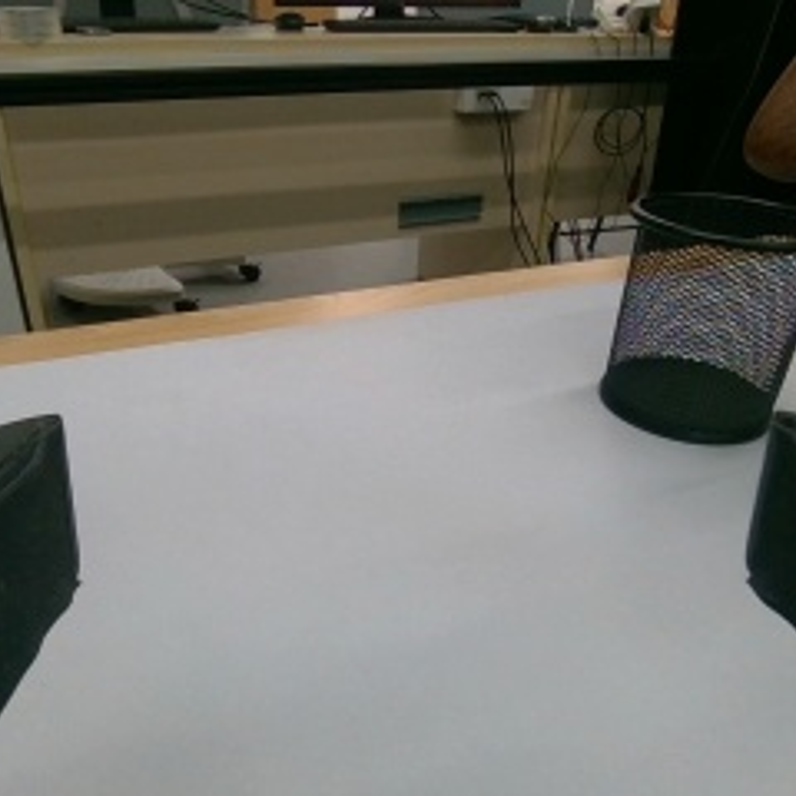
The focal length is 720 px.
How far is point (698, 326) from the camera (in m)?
0.32
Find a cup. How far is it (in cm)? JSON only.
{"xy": [728, 260], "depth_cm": 29.8}
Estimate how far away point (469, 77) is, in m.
1.21
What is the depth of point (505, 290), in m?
0.57
